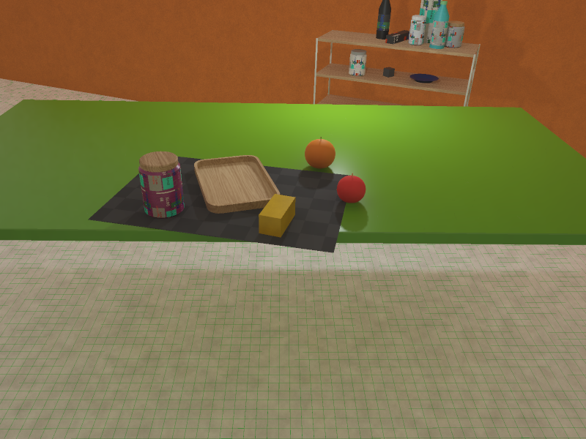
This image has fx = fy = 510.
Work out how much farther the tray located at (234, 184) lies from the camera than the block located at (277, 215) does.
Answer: 0.21 meters
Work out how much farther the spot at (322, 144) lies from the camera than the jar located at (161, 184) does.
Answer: 0.25 meters
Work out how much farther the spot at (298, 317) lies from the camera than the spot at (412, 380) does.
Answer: 0.27 meters
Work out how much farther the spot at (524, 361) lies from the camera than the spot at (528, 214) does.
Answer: 0.69 meters
